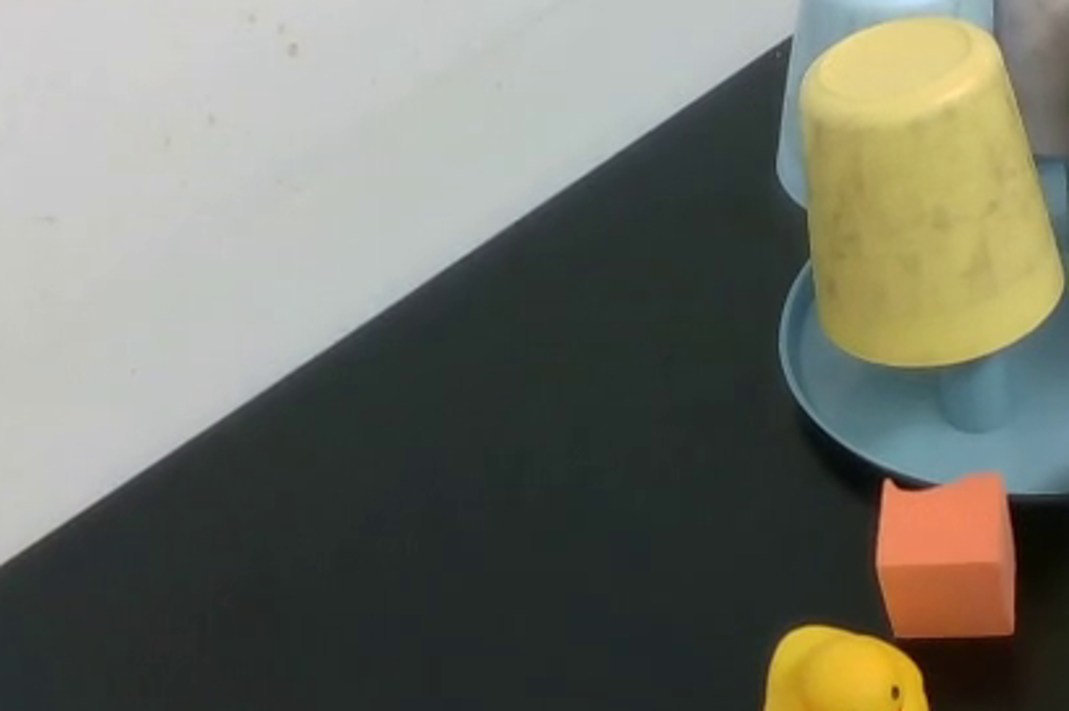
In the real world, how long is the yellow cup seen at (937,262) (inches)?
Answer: Around 4.2 in.
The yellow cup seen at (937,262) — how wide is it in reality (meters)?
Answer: Around 0.070 m.
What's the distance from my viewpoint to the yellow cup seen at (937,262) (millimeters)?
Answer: Around 488 mm.
